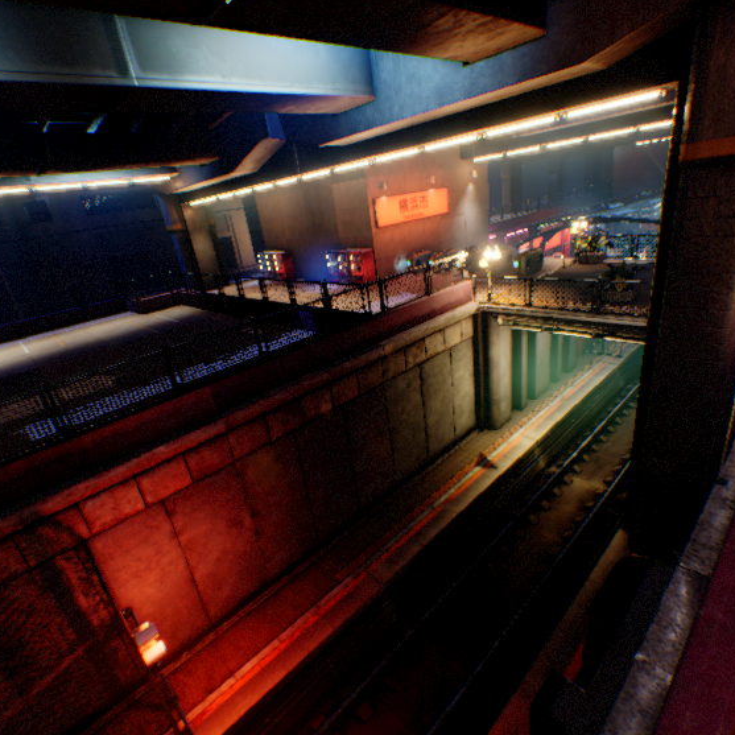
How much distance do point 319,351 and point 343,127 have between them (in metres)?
7.92

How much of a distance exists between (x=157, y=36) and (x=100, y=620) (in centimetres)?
1340

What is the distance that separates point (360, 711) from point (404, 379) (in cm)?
1018

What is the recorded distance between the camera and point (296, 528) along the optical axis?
542 inches

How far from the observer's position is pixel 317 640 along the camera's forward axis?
11.6m

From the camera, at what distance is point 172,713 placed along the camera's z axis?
9.37m

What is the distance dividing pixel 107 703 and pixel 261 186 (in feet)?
72.1

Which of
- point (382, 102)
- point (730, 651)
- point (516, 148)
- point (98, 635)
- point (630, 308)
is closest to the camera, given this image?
point (730, 651)

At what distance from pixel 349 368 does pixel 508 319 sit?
8.15m

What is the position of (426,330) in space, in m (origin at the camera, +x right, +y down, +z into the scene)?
(2.27, -1.40, 16.26)

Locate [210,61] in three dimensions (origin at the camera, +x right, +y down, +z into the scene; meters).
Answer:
(-3.67, -7.15, 9.98)

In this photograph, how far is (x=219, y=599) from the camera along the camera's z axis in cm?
1220

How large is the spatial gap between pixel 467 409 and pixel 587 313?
21.9 ft

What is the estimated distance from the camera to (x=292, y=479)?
13292mm

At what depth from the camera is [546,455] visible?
1969 centimetres

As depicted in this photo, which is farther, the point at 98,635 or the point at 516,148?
the point at 516,148

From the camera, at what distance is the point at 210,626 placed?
12.2 m

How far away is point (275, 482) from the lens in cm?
1285

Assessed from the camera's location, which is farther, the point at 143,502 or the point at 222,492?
the point at 222,492

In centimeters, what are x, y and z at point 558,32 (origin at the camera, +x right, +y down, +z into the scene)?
(416, -729, 941)

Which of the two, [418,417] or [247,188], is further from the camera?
[247,188]

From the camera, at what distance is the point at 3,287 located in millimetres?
32275

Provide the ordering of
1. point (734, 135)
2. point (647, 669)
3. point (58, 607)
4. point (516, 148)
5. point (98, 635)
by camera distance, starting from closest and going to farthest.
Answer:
point (647, 669)
point (734, 135)
point (58, 607)
point (98, 635)
point (516, 148)
